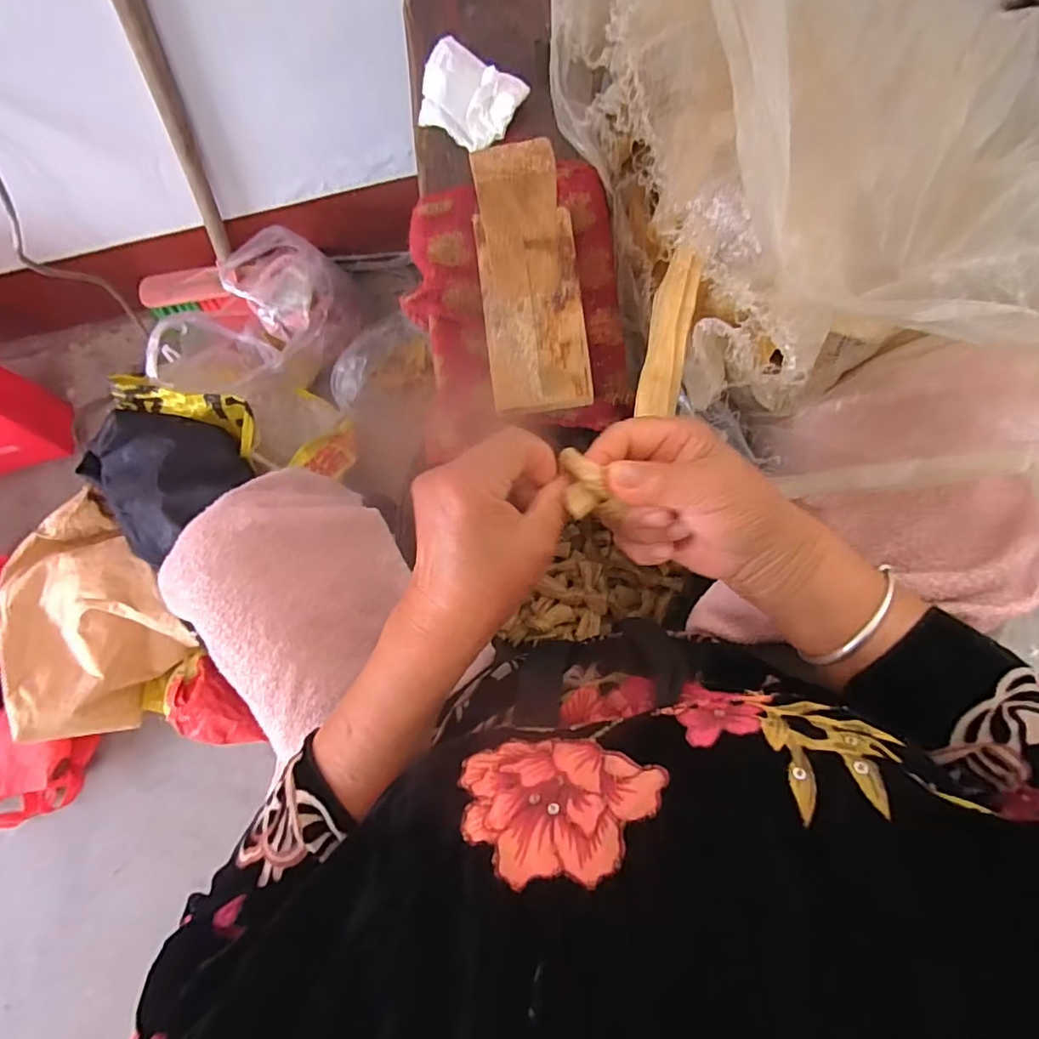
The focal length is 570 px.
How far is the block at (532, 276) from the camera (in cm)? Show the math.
Edges: (512, 143), (546, 413)
Physical span ≈ 17.1 cm
Span in the image = sqrt((546 - 512)^2 + (413 - 143)^2) = 272 px
Depth = focal length * physical span / span in the image = 570 * 17.1 / 272 = 35.8 cm
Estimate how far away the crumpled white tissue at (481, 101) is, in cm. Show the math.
Edges: (424, 67), (513, 118)
Physical span ≈ 7.8 cm
Span in the image = sqrt((513 - 424)^2 + (118 - 67)^2) = 103 px
Depth = focal length * physical span / span in the image = 570 * 7.8 / 103 = 43.2 cm
